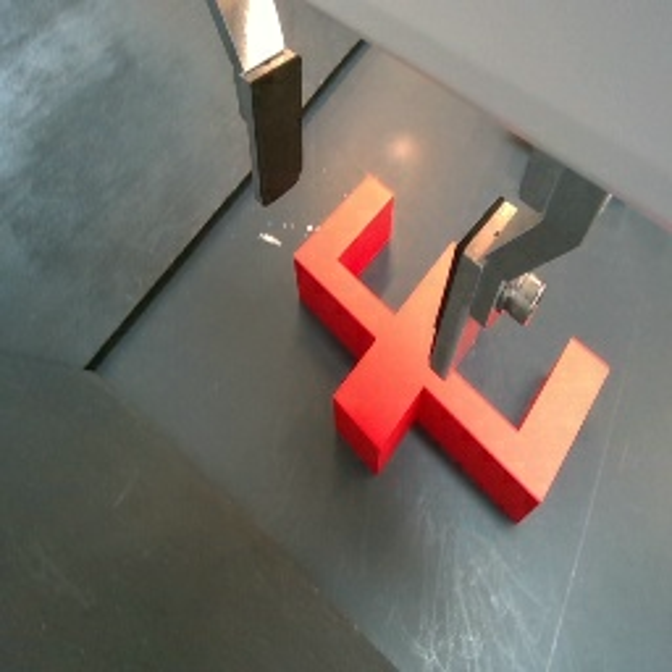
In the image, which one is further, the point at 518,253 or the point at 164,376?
the point at 164,376

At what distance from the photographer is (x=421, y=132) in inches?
12.56

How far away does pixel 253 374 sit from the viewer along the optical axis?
240 mm

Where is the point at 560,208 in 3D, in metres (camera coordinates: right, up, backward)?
(0.047, 0.020, -0.082)

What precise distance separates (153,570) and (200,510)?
37 millimetres

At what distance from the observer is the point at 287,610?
16.8 cm

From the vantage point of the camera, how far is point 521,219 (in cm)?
9.5

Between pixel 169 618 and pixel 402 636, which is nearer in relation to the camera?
pixel 169 618

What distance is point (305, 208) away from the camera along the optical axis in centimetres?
29.1

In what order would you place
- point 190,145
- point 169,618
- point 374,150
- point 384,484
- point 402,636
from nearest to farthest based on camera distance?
1. point 169,618
2. point 402,636
3. point 384,484
4. point 190,145
5. point 374,150

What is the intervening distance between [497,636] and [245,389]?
0.15 m

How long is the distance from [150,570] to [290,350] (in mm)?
118

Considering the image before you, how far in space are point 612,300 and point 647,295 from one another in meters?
0.02

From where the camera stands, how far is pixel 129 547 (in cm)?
15.8

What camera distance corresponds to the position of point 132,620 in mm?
137

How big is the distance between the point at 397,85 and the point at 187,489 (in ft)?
0.95

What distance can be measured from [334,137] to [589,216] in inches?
10.45

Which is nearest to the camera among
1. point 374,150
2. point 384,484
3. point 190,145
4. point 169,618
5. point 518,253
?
point 518,253

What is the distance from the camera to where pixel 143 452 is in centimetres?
20.2

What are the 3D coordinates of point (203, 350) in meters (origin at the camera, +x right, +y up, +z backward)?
(-0.075, -0.005, -0.248)

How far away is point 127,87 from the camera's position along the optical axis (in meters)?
0.25

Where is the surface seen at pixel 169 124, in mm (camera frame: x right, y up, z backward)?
(-104, 105, -267)
